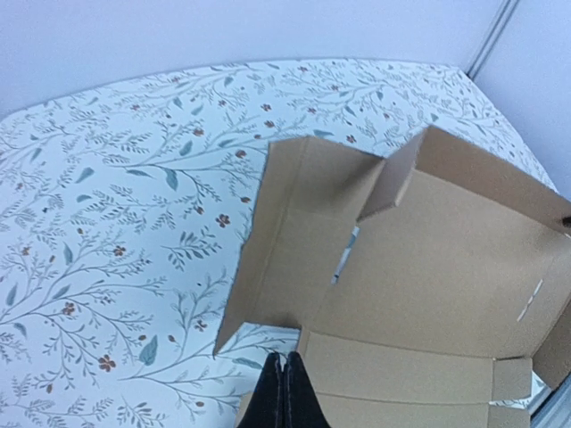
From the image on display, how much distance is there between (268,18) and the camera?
1.532ft

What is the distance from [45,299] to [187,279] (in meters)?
0.176

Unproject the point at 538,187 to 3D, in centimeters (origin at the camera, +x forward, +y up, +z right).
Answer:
(18.9, 1.8, 21.0)

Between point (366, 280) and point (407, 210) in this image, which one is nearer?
point (407, 210)

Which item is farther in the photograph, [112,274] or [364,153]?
[112,274]

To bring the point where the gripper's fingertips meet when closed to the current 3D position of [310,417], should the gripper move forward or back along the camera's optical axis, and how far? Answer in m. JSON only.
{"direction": "back", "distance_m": 0.034}

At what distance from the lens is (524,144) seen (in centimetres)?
55.9

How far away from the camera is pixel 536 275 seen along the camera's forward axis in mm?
247

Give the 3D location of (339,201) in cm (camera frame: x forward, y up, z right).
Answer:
(22.4, 0.6, 4.2)

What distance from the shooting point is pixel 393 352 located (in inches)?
11.50

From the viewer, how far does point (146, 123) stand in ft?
1.367

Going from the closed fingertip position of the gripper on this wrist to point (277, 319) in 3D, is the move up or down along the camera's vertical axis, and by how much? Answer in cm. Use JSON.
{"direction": "down", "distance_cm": 5.6}

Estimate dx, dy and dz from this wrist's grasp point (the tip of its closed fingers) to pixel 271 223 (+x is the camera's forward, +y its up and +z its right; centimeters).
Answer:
(12.9, 4.3, -0.9)

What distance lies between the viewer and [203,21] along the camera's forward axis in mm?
436

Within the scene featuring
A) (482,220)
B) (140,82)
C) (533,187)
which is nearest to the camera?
(533,187)

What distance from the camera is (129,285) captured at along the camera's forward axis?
29.3 cm

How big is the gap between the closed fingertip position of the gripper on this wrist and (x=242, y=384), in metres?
0.208

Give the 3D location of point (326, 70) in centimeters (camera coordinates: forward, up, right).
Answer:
(54.9, 27.1, 8.6)

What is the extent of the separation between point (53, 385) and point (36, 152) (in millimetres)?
341

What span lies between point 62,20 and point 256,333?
53.0 centimetres

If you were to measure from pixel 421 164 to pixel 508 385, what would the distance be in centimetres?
31.3

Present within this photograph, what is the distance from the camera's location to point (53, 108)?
41.5cm

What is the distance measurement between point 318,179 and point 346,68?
17.82 inches

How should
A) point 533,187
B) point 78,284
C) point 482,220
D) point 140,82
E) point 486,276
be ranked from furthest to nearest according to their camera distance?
point 140,82
point 78,284
point 486,276
point 482,220
point 533,187

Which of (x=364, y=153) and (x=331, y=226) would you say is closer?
(x=364, y=153)

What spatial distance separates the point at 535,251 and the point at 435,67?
23.62 inches

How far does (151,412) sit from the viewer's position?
0.230 meters
